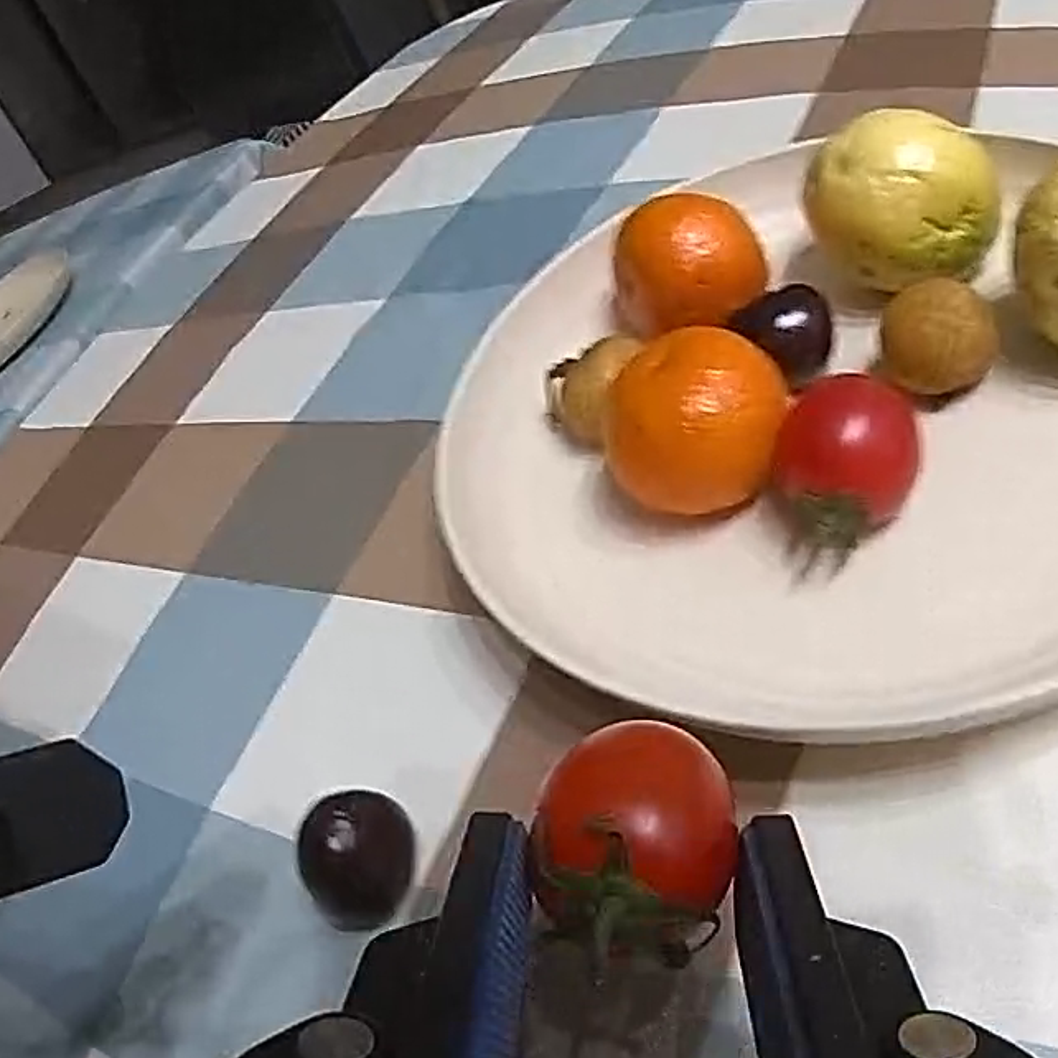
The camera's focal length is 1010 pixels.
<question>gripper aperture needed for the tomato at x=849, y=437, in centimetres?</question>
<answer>3.1 cm</answer>
